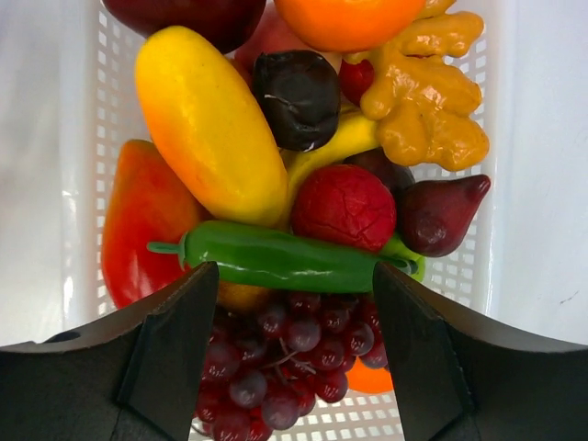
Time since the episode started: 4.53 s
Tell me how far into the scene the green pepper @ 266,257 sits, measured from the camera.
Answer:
Approximately 18.8 cm.
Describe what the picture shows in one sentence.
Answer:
A robot's dark gripper fingers reach over a white basket filled with colorful fruits and vegetables that look artificial.
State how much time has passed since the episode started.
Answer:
4.53 seconds
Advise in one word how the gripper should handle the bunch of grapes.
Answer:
Gently
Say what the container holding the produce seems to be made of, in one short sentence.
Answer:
It seems to be made of white plastic.
